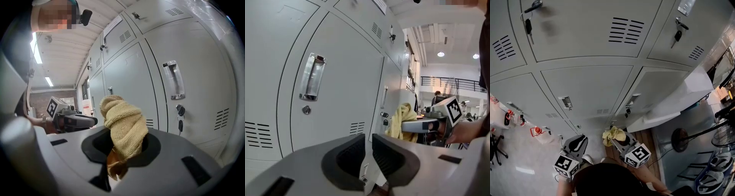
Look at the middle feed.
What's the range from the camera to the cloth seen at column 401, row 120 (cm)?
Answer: Its depth is about 16.2cm.
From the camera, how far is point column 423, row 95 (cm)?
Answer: 535.7cm from the camera.
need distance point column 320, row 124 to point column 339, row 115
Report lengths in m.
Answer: 0.059m
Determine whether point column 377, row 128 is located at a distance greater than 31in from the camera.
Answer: No.
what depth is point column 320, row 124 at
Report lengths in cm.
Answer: Its depth is about 17.5cm.
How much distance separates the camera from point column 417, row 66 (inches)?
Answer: About 198.2in.
